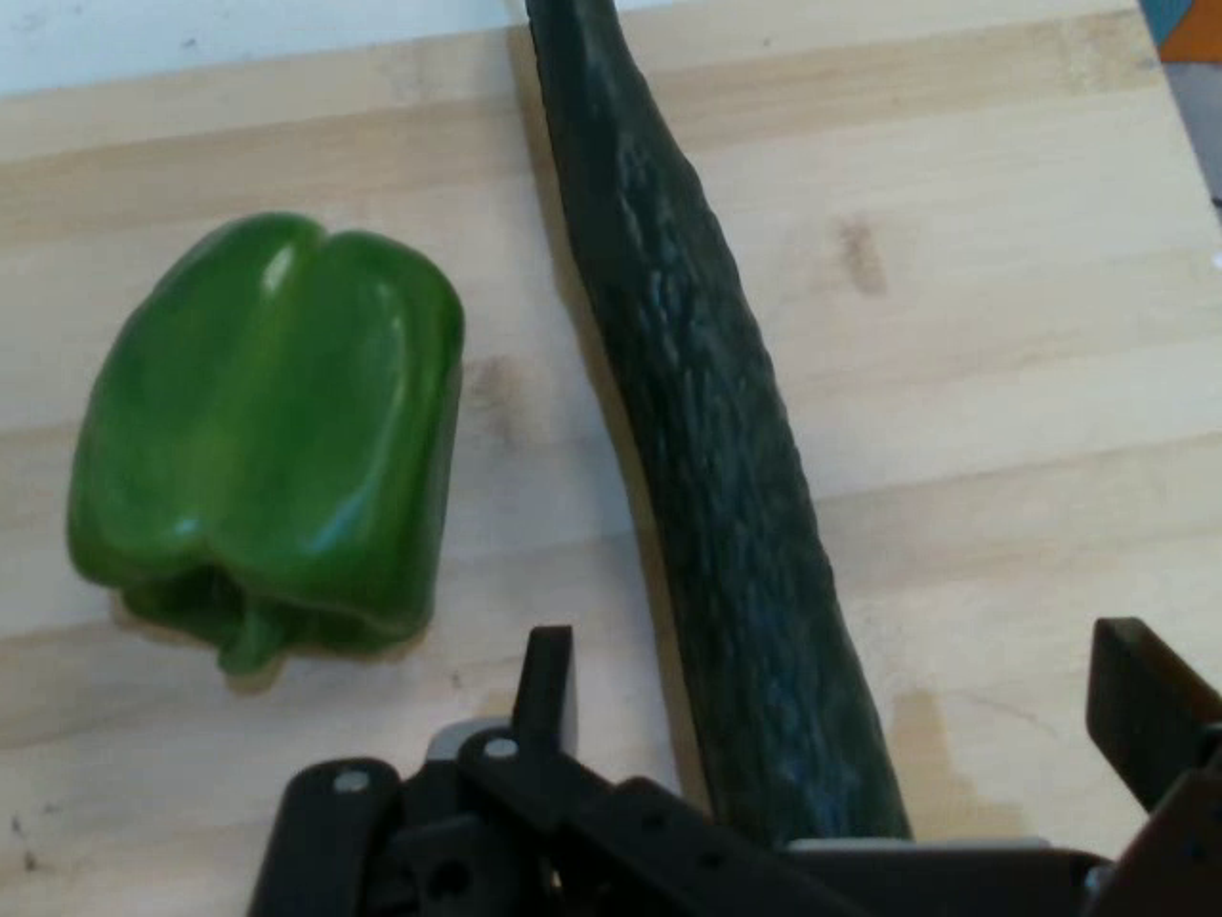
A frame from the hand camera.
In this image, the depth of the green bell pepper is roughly 21 cm.
